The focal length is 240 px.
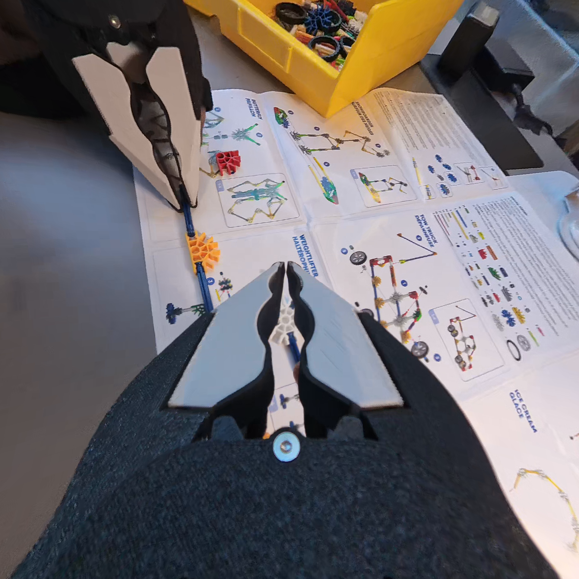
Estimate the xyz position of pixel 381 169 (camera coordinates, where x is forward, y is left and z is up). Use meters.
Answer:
(0.282, -0.107, 0.140)

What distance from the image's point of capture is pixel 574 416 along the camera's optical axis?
21.1cm

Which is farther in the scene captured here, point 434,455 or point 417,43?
point 417,43

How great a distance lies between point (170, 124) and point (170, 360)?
0.182 meters

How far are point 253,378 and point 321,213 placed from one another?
0.677 feet

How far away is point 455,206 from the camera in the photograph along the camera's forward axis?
0.286 m

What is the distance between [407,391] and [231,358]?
2.05 inches

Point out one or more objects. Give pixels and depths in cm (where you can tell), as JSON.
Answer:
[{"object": "sheet", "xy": [376, 225], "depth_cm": 25.2}, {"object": "yellow bin", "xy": [313, 78], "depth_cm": 25.8}, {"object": "white connector", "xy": [283, 322]}, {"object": "red connector", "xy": [228, 162], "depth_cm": 23.8}]

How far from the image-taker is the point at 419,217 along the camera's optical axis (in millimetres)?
267

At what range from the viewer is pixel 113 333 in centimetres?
17.0

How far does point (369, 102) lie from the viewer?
32.5 cm

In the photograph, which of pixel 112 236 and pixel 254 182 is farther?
pixel 254 182

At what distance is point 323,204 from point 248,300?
0.180 metres

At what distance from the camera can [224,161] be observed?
23.8 centimetres

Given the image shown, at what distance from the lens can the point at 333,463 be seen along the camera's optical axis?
49 mm

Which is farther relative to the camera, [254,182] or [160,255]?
[254,182]

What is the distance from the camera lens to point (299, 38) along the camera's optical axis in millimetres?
338

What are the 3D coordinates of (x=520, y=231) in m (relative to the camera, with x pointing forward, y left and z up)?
(0.285, -0.271, 0.068)
